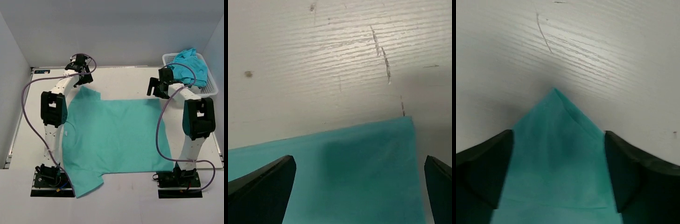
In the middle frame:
Query: Should the end effector go left or right so it's aligned with the hem located at (382, 163)?
Result: Right
Query: fingertips to the hem located at (382, 163), forward component along the gripper's axis only (centimeters)?
Result: 2.7 centimetres
